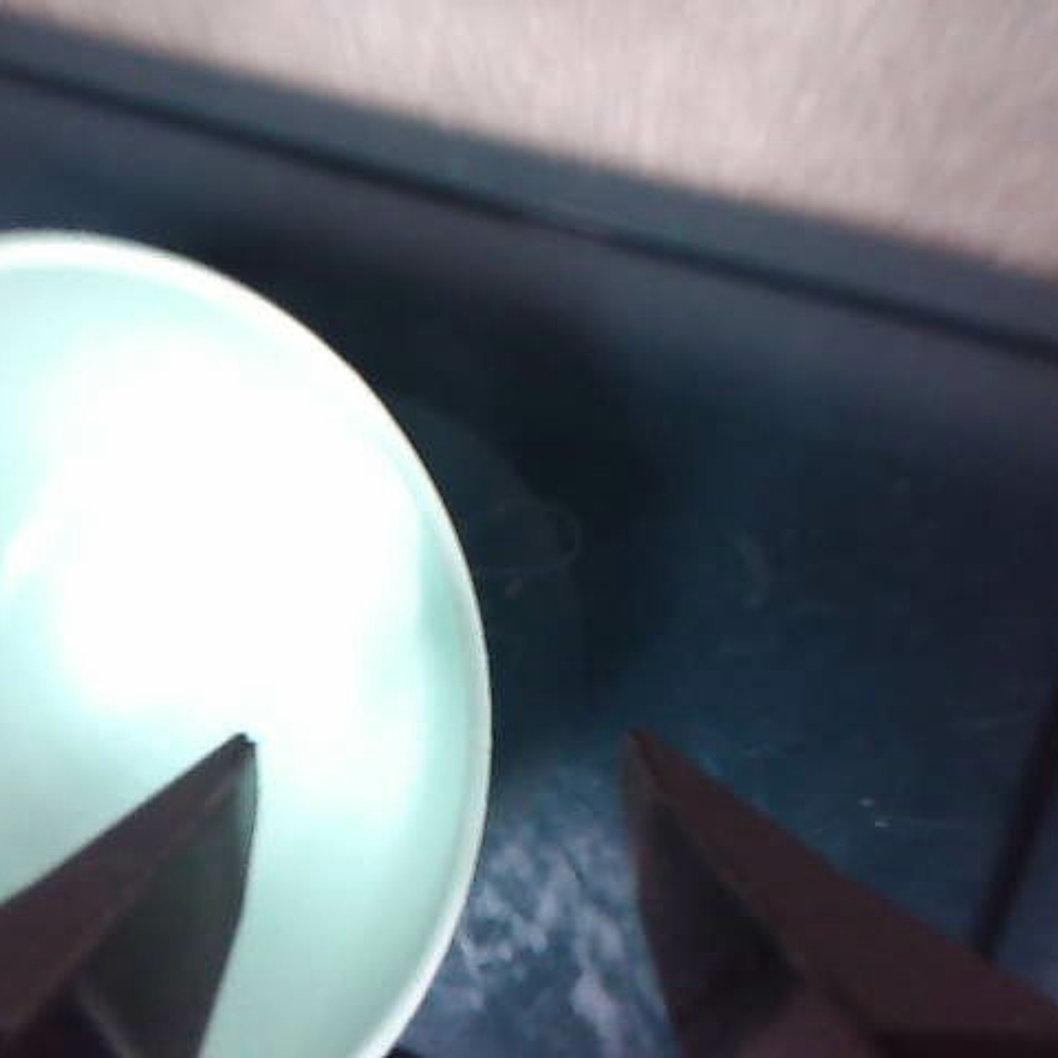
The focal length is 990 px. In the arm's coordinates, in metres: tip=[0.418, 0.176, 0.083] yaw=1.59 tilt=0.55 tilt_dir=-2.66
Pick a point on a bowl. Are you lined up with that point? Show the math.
Bowl: pixel (42, 596)
Going straight down, the gripper lands at: (450, 760)
Error right in the picture ≈ -0.081 m
Error up in the picture ≈ 0.023 m
Picture right, in the arm's axes = (cos(yaw), sin(yaw)) = (cos(1.59), sin(1.59)) = (-0.019, 1.000)
Picture up, in the arm's axes = (-sin(yaw), cos(yaw)) = (-1.000, -0.019)
Move = error right × picture right + error up × picture up = -0.081 × (-0.019, 1.000) + 0.023 × (-1.000, -0.019) = (-0.021, -0.081) m
Target = tip + move = (0.418, 0.176) + (-0.021, -0.081) = (0.397, 0.095) m
Distance to move = √((-0.021)² + (-0.081)²) = 0.084 m
Lined up (within 0.02 m)? 0.084 ≥ 0.02, so no
